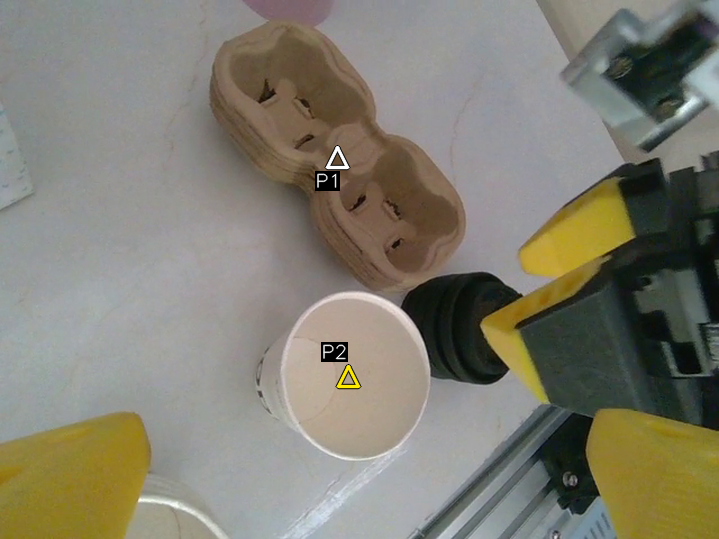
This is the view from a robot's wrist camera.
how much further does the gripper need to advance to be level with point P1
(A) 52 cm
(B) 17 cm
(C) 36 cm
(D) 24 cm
D
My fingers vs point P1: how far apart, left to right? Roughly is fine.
2 cm left
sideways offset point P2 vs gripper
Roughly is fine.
1 cm left
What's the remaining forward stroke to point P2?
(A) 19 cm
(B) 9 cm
A
